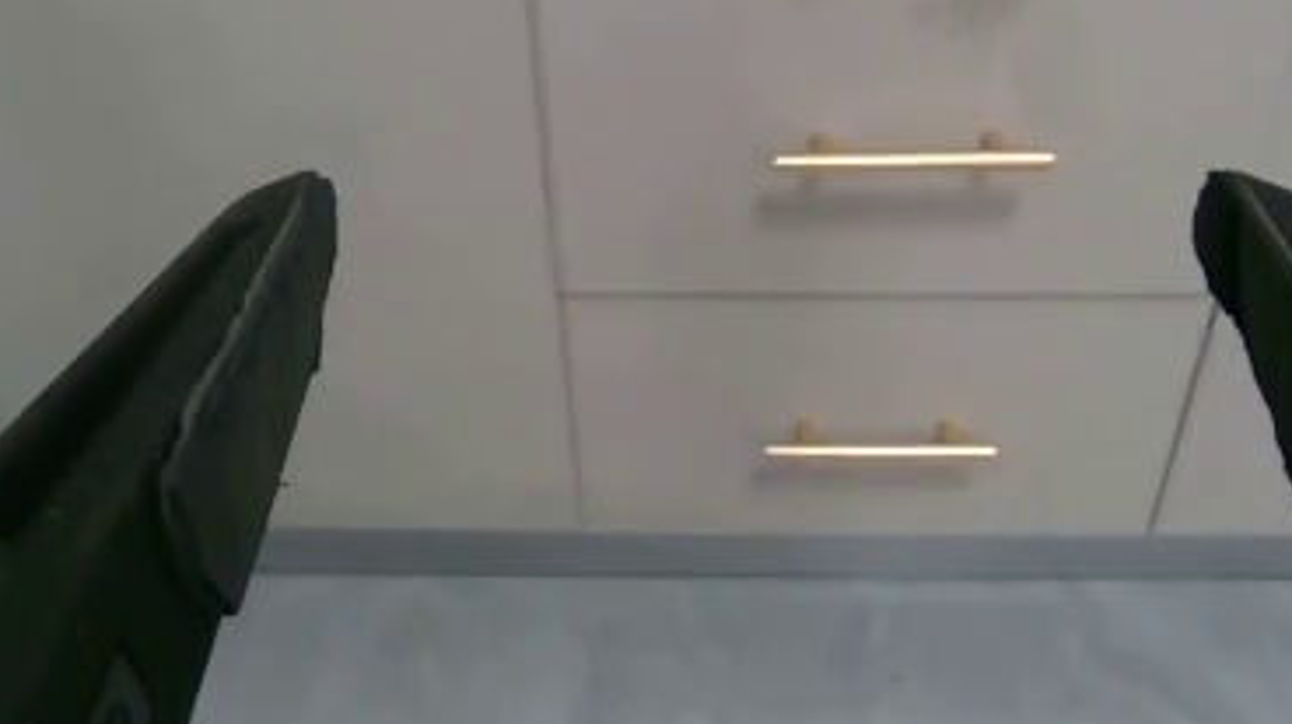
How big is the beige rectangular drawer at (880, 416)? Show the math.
Actual size ≈ 39.4 cm
Edges: (575, 414), (1173, 418)
Size in pixels = √((1173 − 575)² + (418 − 414)²) = 598 px
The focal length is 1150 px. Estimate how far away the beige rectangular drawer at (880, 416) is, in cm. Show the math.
Distance = focal length × actual size ÷ size in pixels = 1150 × 39.4 ÷ 598 = 75.8 cm
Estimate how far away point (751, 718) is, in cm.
79.6
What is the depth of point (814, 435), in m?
0.766
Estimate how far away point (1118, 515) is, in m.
0.810
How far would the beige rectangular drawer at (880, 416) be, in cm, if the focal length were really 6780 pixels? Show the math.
Distance = focal length × actual size ÷ size in pixels = 6780 × 39.4 ÷ 598 = 446.7 cm
